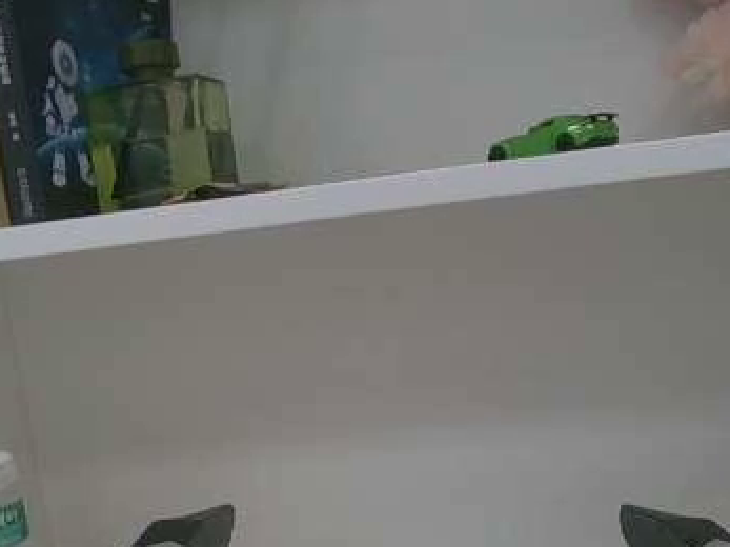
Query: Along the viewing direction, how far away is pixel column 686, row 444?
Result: 0.655 meters
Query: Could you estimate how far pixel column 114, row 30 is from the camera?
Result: 0.624 meters
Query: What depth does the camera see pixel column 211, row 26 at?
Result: 0.689 meters
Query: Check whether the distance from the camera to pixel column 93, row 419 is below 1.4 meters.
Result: Yes
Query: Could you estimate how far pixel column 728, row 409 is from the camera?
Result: 0.648 meters
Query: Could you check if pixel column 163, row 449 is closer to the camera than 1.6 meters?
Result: Yes
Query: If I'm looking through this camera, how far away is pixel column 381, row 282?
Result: 0.685 meters
